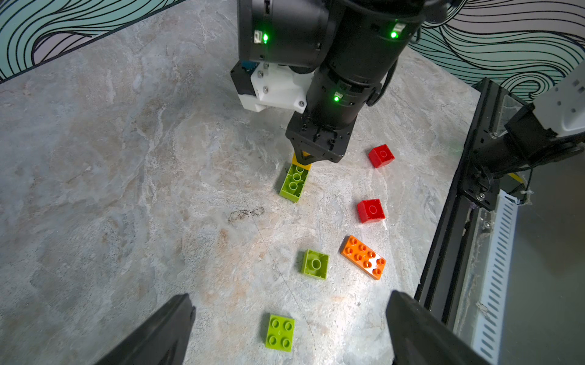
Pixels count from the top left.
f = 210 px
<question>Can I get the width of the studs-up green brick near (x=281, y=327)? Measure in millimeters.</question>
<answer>32</answer>
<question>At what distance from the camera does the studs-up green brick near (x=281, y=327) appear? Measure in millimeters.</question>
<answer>259</answer>
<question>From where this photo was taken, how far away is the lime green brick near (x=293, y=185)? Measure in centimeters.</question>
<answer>33.2</answer>
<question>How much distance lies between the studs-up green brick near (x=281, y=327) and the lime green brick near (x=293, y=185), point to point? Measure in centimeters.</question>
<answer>18.4</answer>
